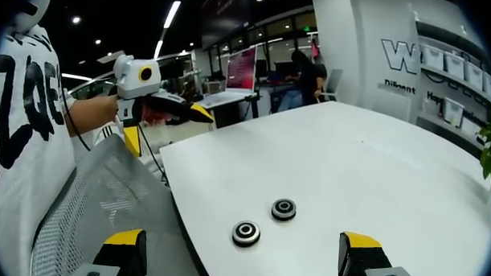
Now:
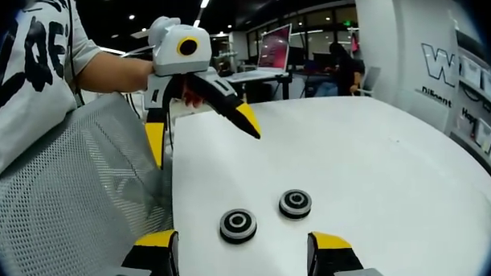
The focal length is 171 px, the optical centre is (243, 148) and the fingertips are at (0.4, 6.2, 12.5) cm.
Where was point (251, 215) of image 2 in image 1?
[254, 224]
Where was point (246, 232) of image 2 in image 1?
[253, 237]
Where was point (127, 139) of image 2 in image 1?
[130, 177]
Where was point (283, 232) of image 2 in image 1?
[279, 232]
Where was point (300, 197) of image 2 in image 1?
[287, 204]
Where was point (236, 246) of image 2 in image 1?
[247, 249]
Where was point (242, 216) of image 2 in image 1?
[248, 225]
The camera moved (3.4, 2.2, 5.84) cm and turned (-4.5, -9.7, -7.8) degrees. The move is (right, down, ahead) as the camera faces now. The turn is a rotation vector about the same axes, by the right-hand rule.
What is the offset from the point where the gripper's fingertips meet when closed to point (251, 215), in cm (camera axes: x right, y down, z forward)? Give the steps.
Same point in image 1: (254, 224)
Lens distortion: small
With the camera's turn undone = (254, 224) rotated by (4.5, 9.7, 7.8) degrees = (273, 213)
Parallax in x = 273 - 251 = 22 px
Pixels from centre = 273 - 243 = 30 px
Depth = (focal length · move right - pixels from centre · move ahead) / parallax = (171 · 3.4 - 30 · 5.84) / 22 = (581.4 - 175.2) / 22 = 406.2 / 22 = 18.5 cm
Right of the camera ≈ 0.9 cm
Down from the camera ≈ 7.7 cm
Offset = (right, down, depth) - fingertips = (0.9, 7.7, 18.5) - (0.4, 6.2, 12.5) = (0.5, 1.5, 6.0) cm
Is that point where the fingertips would close? no
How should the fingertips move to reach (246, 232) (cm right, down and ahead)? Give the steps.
Same point in image 1: (253, 237)
Lens distortion: small
With the camera's turn undone = (253, 237) rotated by (4.5, 9.7, 7.8) degrees = (270, 224)
Parallax in x = 270 - 246 = 24 px
Pixels from centre = 270 - 243 = 27 px
Depth = (focal length · move right - pixels from centre · move ahead) / parallax = (171 · 3.4 - 27 · 5.84) / 24 = (581.4 - 157.68) / 24 = 423.72 / 24 = 17.7 cm
Right of the camera ≈ 0.4 cm
Down from the camera ≈ 9.6 cm
Offset = (right, down, depth) - fingertips = (0.4, 9.6, 17.7) - (0.4, 6.2, 12.5) = (0.0, 3.4, 5.2) cm
Is that point where the fingertips would close? no
